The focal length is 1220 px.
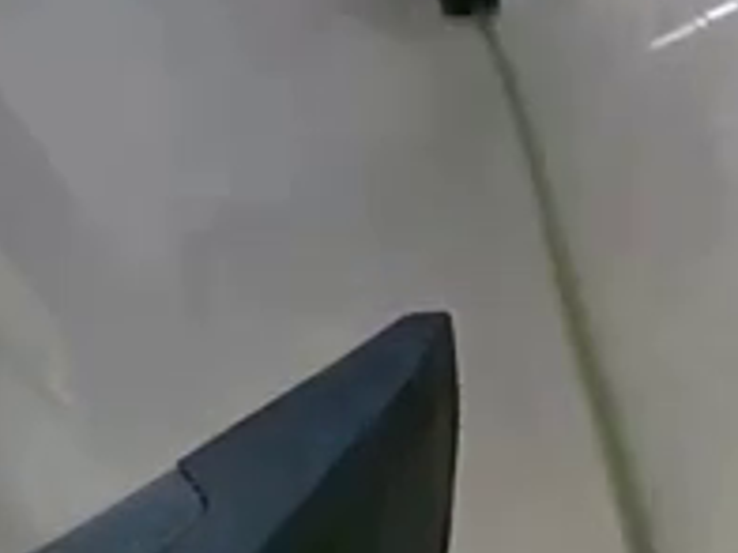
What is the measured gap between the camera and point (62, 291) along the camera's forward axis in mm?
291

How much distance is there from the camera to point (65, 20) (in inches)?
14.63

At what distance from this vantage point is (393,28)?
0.342 metres

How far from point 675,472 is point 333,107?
0.463 feet

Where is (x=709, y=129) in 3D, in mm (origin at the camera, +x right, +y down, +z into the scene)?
(84, -36, 291)

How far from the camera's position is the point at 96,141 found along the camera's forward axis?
0.328 m

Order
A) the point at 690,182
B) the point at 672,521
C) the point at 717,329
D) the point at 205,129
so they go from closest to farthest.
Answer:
1. the point at 672,521
2. the point at 717,329
3. the point at 690,182
4. the point at 205,129

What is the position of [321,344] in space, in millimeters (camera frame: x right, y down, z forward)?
(-9, 14, 265)

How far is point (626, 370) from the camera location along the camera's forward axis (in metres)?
0.245

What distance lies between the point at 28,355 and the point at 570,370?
11.6 centimetres

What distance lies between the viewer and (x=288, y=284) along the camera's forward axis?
0.280 m

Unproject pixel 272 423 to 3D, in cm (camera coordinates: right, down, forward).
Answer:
(-0.6, 1.0, 8.7)

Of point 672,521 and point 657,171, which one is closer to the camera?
point 672,521

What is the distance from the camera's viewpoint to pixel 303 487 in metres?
0.076

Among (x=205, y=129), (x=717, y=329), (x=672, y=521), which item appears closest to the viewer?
(x=672, y=521)

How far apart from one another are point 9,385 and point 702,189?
0.156 meters

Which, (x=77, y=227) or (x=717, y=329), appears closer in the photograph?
(x=717, y=329)

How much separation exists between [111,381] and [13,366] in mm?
23

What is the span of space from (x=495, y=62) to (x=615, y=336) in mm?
102

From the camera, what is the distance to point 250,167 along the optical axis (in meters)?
0.310

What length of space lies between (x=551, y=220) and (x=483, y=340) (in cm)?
3.7

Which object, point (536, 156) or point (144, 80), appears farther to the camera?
point (144, 80)

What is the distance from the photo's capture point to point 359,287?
275mm
